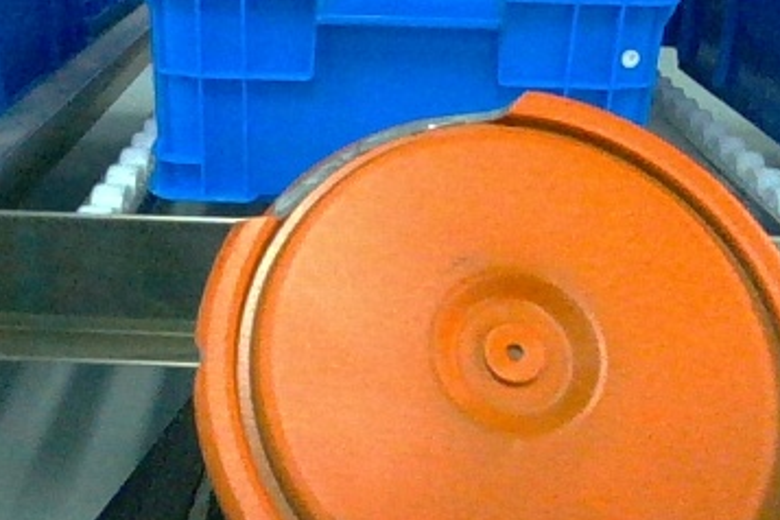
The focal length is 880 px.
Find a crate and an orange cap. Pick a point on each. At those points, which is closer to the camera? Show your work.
Crate: at (322, 18), depth ≈ 48.6 cm
Orange cap: at (521, 411), depth ≈ 6.5 cm
Compare the depths: 6.5 < 48.6
Closer: orange cap
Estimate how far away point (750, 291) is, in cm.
6.7
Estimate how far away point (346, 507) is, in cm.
6.3
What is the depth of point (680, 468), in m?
0.064
